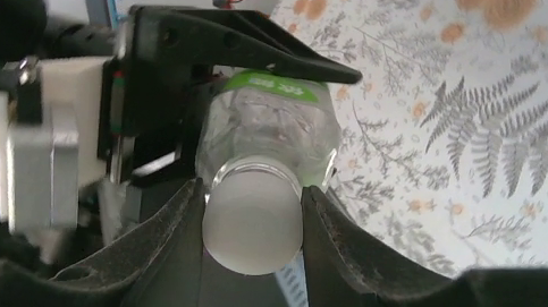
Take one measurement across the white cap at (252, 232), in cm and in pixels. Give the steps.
Actual span ≈ 3.3 cm
Edges: (252, 171), (252, 274)
Span in pixels = 274 - 171 = 103 px
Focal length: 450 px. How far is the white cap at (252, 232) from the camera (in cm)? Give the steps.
Depth = focal length × actual span / span in pixels = 450 × 3.3 / 103 = 14.4 cm
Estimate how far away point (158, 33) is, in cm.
18.7
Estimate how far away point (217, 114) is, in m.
0.190
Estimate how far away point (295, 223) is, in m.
0.139
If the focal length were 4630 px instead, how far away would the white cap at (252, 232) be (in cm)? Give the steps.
Depth = focal length × actual span / span in pixels = 4630 × 3.3 / 103 = 148.3 cm
